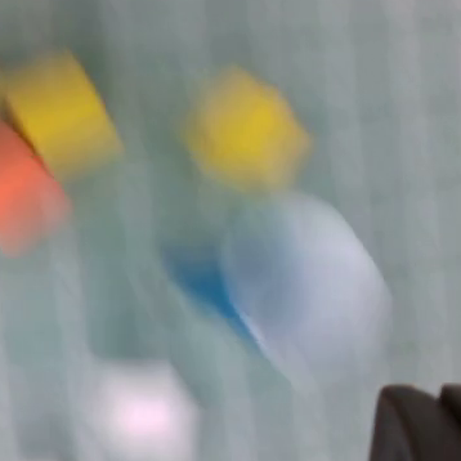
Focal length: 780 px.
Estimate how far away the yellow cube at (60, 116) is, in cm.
38.3
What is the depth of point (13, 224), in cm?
38.1
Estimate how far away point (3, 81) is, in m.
0.38
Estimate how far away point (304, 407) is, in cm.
43.4
